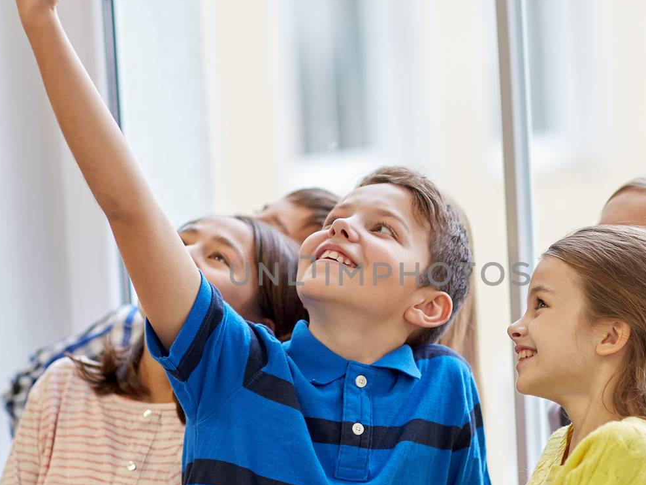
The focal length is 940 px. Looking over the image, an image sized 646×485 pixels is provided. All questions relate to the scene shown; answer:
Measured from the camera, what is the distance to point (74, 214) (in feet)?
5.45

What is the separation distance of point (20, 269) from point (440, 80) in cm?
460

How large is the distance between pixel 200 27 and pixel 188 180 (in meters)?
0.32

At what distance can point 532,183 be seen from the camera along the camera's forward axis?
1310mm

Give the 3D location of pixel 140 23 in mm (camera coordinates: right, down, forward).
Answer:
(-326, -394, 1727)

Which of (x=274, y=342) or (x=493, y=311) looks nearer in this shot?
(x=274, y=342)

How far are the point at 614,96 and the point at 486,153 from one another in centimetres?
79

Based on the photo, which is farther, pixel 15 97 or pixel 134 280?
pixel 15 97

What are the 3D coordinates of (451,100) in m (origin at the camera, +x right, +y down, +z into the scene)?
(0.79, -0.87, 5.76)

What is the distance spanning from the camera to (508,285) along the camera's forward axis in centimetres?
130

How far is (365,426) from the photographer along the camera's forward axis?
38.0 inches

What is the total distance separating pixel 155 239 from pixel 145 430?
1.28 ft

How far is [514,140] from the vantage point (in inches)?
50.2

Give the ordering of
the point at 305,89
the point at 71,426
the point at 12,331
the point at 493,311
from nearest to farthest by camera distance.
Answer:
the point at 71,426 → the point at 12,331 → the point at 493,311 → the point at 305,89

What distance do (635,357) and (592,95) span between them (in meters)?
5.09

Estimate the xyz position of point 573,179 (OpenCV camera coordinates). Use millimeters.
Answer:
(1221, -307, 4530)

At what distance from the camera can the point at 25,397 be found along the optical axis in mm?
1393

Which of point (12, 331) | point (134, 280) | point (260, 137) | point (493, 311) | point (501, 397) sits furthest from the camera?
point (260, 137)

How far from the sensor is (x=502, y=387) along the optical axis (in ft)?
9.12

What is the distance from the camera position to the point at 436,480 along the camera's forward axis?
3.21ft

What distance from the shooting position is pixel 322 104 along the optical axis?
619cm

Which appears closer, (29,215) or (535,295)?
(535,295)

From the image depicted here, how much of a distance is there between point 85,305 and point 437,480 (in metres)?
0.88
